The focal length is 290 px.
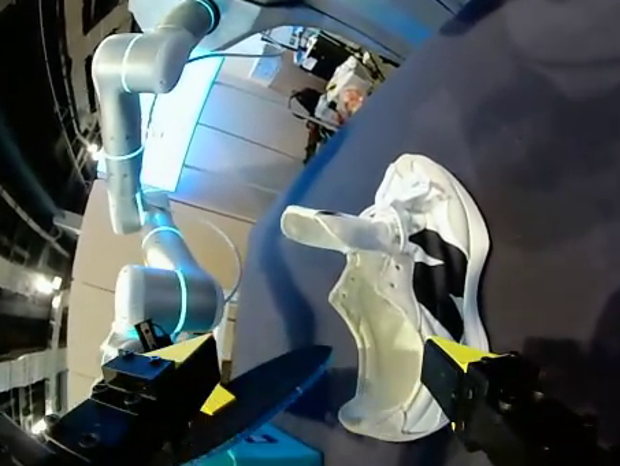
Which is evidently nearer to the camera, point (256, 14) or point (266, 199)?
point (256, 14)

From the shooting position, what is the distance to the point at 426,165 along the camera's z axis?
0.28m

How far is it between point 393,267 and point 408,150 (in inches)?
9.53

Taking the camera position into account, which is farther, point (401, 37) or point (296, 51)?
point (296, 51)

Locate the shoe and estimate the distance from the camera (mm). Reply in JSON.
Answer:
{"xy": [414, 287], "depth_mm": 202}

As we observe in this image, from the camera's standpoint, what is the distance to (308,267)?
1.904 feet

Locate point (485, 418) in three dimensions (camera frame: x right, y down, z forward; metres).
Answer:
(0.044, 0.048, 0.053)

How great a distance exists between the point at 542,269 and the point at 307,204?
1.773 ft

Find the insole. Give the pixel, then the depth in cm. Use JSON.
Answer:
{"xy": [244, 407], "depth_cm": 14.4}

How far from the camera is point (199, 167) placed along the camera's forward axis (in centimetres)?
231.8

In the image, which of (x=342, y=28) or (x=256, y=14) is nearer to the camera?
(x=256, y=14)

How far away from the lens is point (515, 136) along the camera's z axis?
225 millimetres

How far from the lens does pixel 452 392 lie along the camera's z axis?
7.3cm

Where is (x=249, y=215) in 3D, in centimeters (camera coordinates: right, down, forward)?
(-50.3, -14.2, 238.3)

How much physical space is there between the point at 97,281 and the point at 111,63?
2026mm

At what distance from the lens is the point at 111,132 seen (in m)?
0.45

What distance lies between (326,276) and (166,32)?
553 millimetres

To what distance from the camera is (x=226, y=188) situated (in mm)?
2310

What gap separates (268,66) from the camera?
267.2 centimetres
